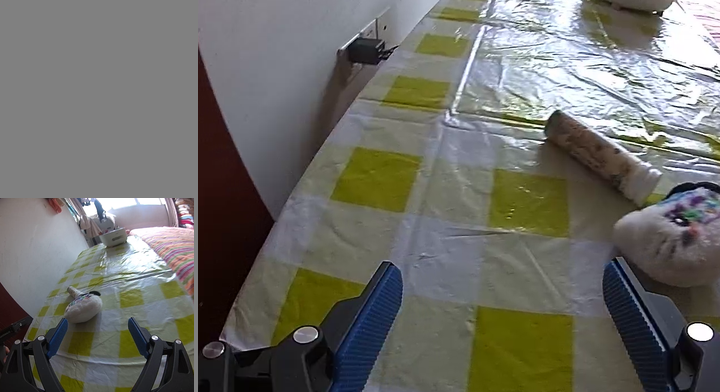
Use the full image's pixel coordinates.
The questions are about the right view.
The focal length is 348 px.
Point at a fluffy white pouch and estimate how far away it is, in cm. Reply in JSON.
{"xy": [681, 236], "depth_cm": 18.4}
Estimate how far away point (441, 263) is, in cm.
20.4
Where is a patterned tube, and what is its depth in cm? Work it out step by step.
Pixel: (602, 159)
Edge pixels: (590, 170), (612, 139)
Size in the image = √((612 - 590)² + (170 - 139)²) = 38 px
Physical size ≈ 3.0 cm
Depth = focal length × physical size / size in the image = 348 × 3.0 / 38 = 27.5 cm
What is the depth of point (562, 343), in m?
0.177
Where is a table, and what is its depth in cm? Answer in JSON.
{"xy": [519, 333], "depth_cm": 17.9}
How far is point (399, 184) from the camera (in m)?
0.242
